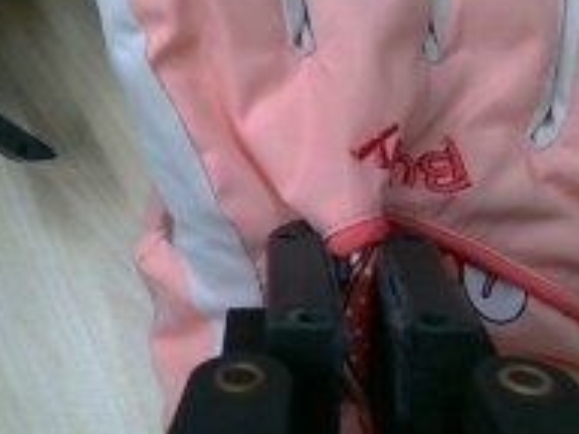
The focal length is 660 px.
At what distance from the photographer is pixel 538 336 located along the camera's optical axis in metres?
0.11

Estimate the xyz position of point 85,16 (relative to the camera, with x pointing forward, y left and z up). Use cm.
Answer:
(29.1, 9.1, 9.0)

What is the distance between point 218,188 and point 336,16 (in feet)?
0.10

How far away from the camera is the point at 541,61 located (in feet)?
0.36

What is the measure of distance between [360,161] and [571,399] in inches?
1.79

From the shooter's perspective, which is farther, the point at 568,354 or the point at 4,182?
the point at 4,182

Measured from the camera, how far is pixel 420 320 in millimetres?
77

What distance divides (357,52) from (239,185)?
2.7cm

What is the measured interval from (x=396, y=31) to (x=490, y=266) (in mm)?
40

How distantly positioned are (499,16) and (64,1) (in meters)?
0.24

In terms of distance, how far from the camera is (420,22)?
0.332ft

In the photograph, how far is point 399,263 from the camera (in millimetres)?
91

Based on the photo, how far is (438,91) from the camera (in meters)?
0.11

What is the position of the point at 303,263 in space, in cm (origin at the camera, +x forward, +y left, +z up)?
(9.0, -0.2, -0.6)

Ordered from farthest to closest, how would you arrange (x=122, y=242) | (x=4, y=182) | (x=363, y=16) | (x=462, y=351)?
(x=4, y=182)
(x=122, y=242)
(x=363, y=16)
(x=462, y=351)

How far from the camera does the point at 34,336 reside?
24.0 centimetres

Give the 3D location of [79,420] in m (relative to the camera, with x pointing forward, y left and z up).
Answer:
(0.225, 0.073, -0.070)

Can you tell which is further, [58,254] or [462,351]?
[58,254]

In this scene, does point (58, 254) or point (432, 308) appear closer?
point (432, 308)

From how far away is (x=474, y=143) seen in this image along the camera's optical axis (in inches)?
4.40

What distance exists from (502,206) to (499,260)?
1.0 cm

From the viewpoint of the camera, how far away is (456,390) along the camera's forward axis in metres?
0.07

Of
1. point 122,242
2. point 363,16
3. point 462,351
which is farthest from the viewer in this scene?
point 122,242
